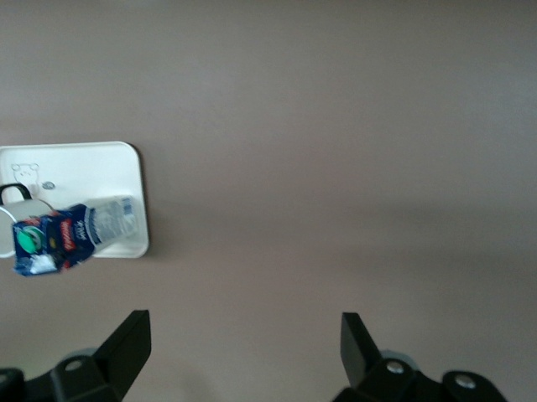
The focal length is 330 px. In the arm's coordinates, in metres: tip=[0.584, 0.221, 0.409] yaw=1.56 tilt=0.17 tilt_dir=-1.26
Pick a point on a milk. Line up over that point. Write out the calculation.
Milk: at (70, 234)
Where the gripper would land: (300, 197)
Gap right in the image: about -0.322 m
Gap up in the image: about -0.036 m
Image right, in the arm's axes = (cos(yaw), sin(yaw)) = (cos(1.56), sin(1.56)) = (0.011, 1.000)
Image up, in the arm's axes = (-sin(yaw), cos(yaw)) = (-1.000, 0.011)
Move = gap right * image right + gap up * image up = -0.322 * (0.011, 1.000) + (-0.036) * (-1.000, 0.011) = (0.032, -0.322) m
Target = tip + move = (0.584, 0.221) + (0.032, -0.322) = (0.616, -0.101) m
Length of the move = sqrt(0.032^2 + (-0.322)^2) = 0.324 m
Lined up before moving (within 0.02 m)? 0.324 >= 0.02, so no
